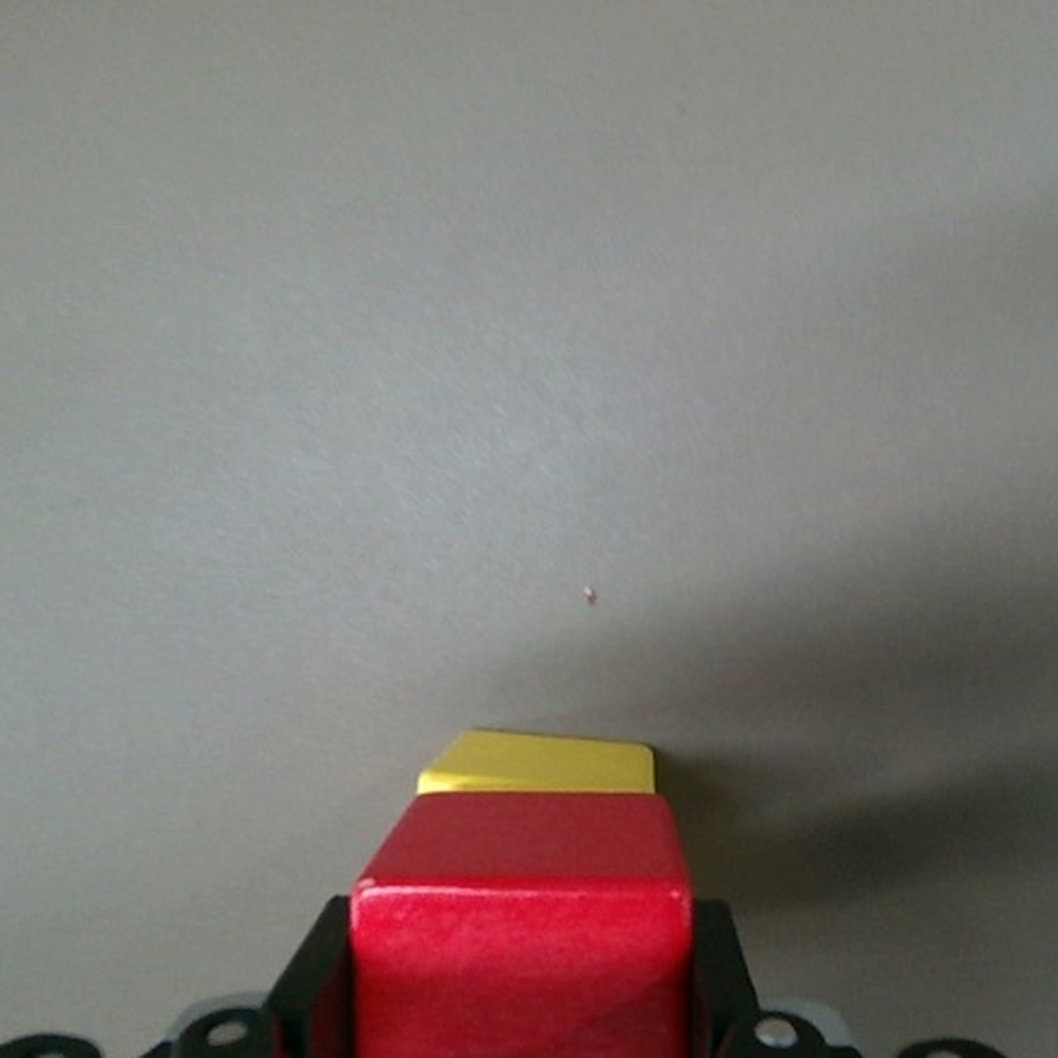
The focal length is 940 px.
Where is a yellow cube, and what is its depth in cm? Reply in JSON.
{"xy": [537, 765], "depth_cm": 21.4}
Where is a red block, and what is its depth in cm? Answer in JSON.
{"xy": [515, 983], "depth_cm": 13.7}
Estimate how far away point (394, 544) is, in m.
0.237
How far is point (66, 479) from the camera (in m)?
0.241
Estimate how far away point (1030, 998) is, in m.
0.238
